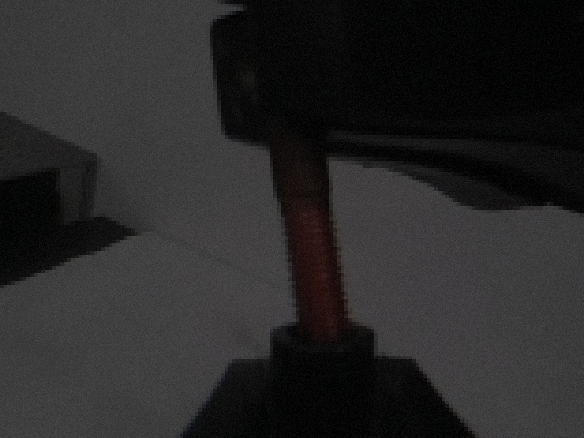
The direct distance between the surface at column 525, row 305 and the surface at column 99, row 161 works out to 47.3 centimeters.
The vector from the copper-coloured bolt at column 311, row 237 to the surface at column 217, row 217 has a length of 63.3 centimeters.
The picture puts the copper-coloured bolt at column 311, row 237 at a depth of 10.8 centimeters.
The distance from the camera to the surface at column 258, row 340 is 65.4 centimeters.
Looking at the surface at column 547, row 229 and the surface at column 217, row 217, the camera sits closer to the surface at column 547, row 229.
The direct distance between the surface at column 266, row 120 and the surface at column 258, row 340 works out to 55.5 centimeters.
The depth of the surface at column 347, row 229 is 67.1 centimeters.
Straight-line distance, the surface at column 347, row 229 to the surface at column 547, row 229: 18.0 centimeters.
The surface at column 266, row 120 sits 11.4 centimeters from the camera.
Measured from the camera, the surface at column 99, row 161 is 79.4 centimeters away.
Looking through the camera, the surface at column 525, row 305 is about 61.2 centimeters away.
